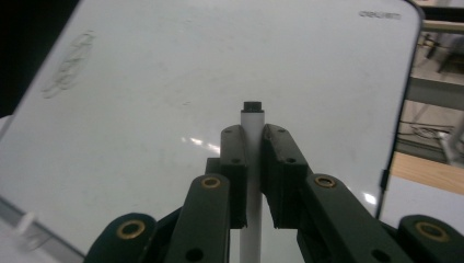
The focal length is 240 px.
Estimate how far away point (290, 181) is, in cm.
7.7
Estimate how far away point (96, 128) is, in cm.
24.7
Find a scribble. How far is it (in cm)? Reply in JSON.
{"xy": [60, 83], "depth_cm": 28.7}
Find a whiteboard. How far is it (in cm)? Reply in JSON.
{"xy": [155, 68], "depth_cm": 25.0}
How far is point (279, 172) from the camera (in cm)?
7.8
